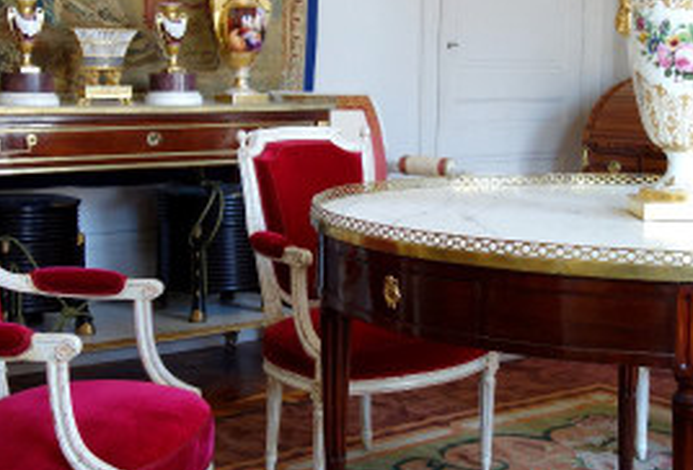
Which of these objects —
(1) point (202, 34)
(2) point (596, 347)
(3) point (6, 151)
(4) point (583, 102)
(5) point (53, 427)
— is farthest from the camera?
(4) point (583, 102)

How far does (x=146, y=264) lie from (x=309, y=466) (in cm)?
158

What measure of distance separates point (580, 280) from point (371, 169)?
2.27m

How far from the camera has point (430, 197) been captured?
243 centimetres

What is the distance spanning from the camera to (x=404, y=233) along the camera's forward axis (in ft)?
6.12

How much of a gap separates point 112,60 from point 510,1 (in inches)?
84.8

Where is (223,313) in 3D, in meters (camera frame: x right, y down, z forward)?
(-0.44, 0.29, 4.33)

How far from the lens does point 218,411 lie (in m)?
3.78

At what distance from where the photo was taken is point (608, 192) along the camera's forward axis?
2570 millimetres

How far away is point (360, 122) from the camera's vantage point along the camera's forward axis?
453 cm

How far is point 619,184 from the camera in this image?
274 cm

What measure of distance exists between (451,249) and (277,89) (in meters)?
3.07

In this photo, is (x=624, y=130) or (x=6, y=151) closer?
(x=6, y=151)

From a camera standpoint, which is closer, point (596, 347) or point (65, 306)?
point (596, 347)

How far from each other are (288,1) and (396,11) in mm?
584

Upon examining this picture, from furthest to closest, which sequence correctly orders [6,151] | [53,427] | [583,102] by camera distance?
[583,102], [6,151], [53,427]

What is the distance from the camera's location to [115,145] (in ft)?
12.4

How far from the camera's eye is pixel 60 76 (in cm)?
421

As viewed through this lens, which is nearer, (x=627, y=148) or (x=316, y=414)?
(x=316, y=414)

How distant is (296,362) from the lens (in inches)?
112

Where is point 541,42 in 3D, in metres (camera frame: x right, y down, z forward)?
(0.93, -0.92, 5.58)

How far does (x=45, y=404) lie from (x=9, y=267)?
1672mm

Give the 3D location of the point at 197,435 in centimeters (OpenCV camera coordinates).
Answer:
(-27, 37, 219)
